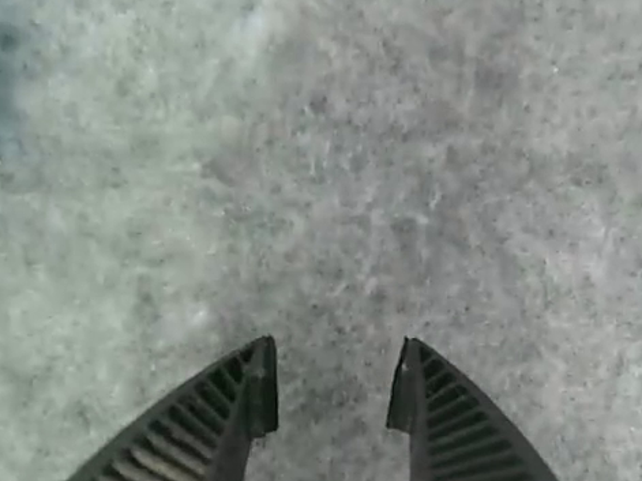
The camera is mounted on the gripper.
Comparing how far pixel <425, 367> and pixel <216, 458> are from the camera, the farther is pixel <425, 367>.
Between pixel <21, 120> and pixel <425, 367>, the distance is 0.099m.
From the viewpoint of this photo, pixel <104, 402> is 0.128m away.
Measured from the camera, pixel <21, 120> is 0.133m away.
Pixel <425, 371> appears at a camera distance of 0.119m.
